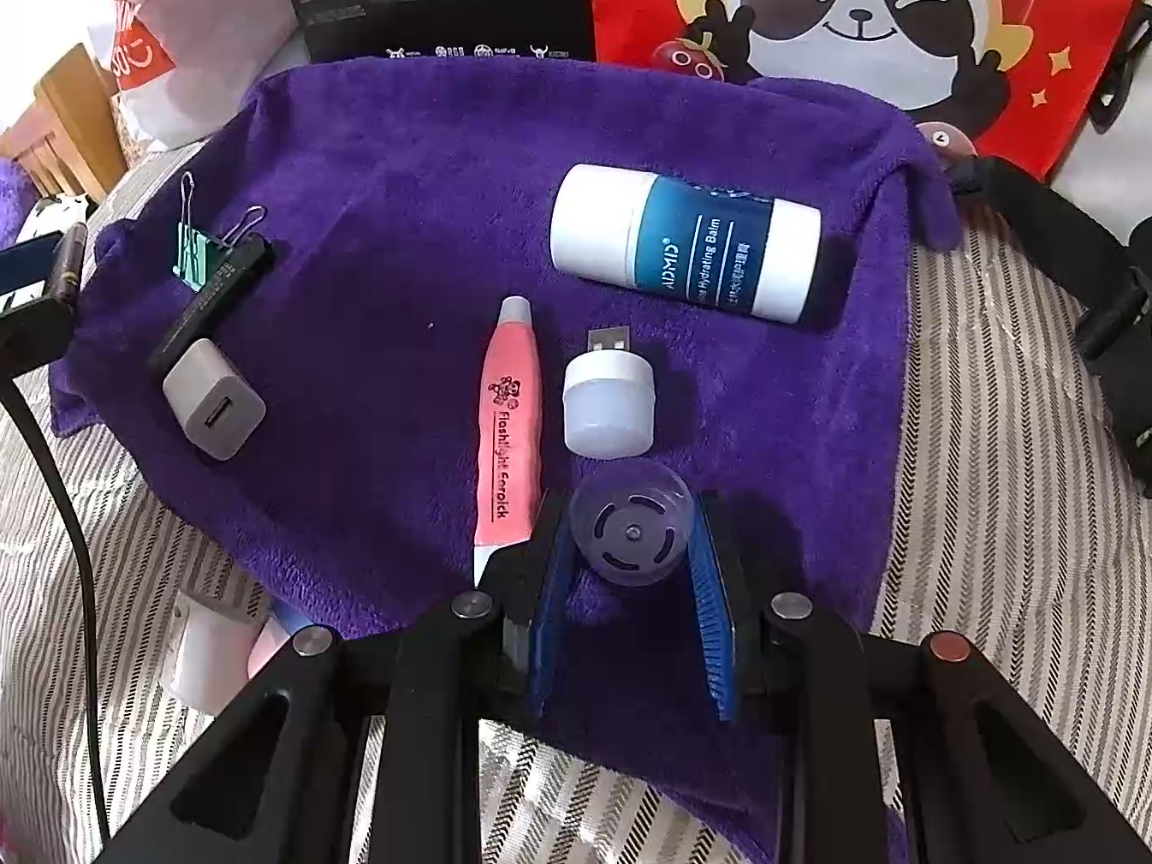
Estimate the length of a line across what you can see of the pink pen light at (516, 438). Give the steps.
Actual span ≈ 1.6 cm
Endpoints: (479, 437), (541, 439)
Apparent span = √((541 − 479)² + (439 − 437)²) = 62 px
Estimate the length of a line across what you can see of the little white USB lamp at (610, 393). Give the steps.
Actual span ≈ 2.2 cm
Endpoints: (563, 395), (654, 392)
Apparent span = √((654 − 563)² + (395 − 392)²) = 91 px
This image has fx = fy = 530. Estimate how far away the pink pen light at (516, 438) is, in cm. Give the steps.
Distance from the camera = focal length × actual span ÷ apparent span = 530 × 1.6 ÷ 62 = 13.7 cm
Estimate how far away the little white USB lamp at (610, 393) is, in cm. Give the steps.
Distance from the camera = focal length × actual span ÷ apparent span = 530 × 2.2 ÷ 91 = 12.8 cm
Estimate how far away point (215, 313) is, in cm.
16.2
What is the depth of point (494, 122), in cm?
20.7
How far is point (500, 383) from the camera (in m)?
0.137
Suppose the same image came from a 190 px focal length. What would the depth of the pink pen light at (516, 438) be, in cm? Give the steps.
Distance from the camera = focal length × actual span ÷ apparent span = 190 × 1.6 ÷ 62 = 4.9 cm
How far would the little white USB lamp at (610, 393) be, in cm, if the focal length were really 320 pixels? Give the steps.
Distance from the camera = focal length × actual span ÷ apparent span = 320 × 2.2 ÷ 91 = 7.7 cm
